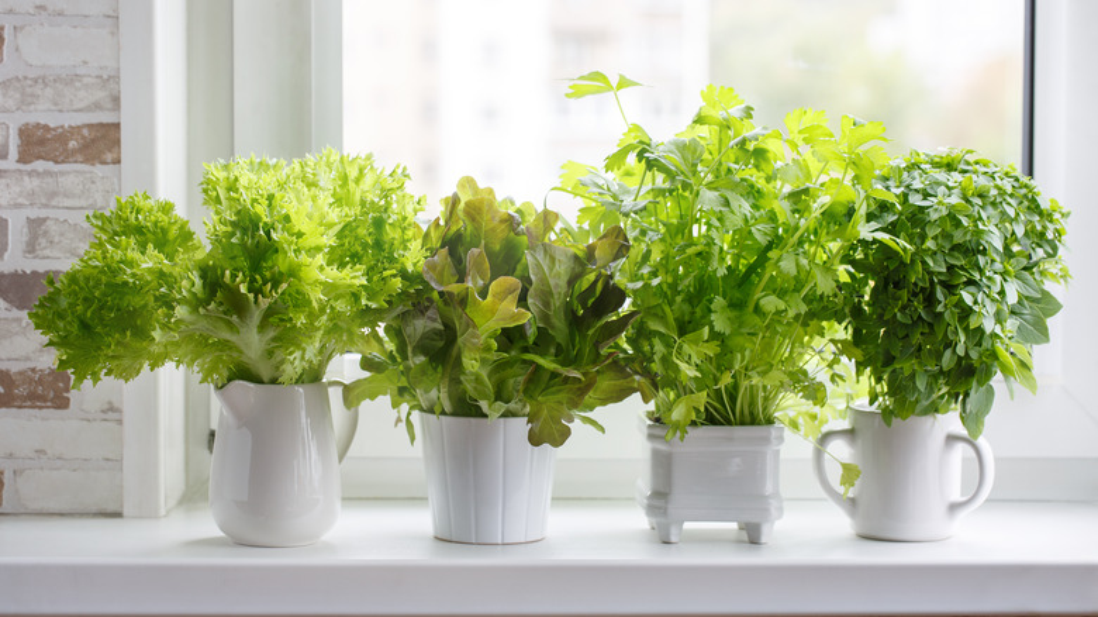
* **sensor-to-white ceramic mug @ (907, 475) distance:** 40.7 inches
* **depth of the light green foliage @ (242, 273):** 36.1 inches
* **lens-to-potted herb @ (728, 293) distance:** 39.3 inches
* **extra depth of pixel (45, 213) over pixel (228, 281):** 7.0 inches
